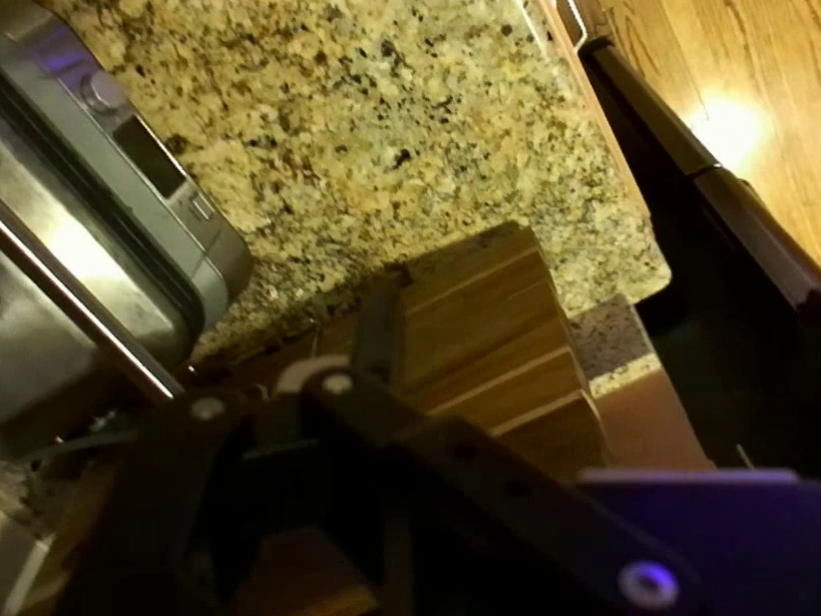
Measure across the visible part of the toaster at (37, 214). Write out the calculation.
Real size ~ 35.2 cm
Edge pixels: (37, 5), (37, 448)
Apparent size = 448 - 5 = 443 px
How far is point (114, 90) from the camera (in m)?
0.57
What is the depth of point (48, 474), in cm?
73.3
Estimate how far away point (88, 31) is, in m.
0.58
